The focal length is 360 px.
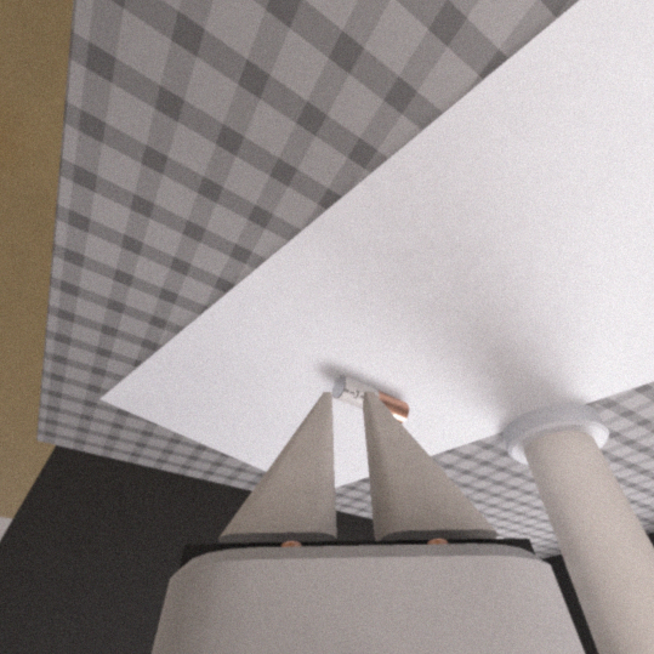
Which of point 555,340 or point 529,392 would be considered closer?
point 555,340

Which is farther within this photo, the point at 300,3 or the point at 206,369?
the point at 206,369

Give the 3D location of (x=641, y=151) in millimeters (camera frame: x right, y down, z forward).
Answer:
(156, -87, 179)

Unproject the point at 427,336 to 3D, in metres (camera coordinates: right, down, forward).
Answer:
(0.077, 0.007, 0.274)

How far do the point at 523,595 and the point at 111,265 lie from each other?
0.259 meters

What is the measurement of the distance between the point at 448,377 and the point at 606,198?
16.7 cm

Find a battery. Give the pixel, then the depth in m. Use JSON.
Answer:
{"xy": [354, 396], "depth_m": 0.297}

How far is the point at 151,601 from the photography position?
546 millimetres

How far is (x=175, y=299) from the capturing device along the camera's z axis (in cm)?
25.3

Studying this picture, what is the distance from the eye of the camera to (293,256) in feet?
0.740

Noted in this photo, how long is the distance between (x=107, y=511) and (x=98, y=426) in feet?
1.006

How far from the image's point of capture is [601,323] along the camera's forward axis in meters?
0.261

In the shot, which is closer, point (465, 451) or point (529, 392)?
point (529, 392)

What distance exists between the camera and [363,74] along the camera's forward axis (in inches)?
6.30

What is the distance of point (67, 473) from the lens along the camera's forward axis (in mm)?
588

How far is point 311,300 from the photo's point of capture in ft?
0.821

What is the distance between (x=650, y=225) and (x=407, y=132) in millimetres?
154

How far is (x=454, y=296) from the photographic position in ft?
0.806
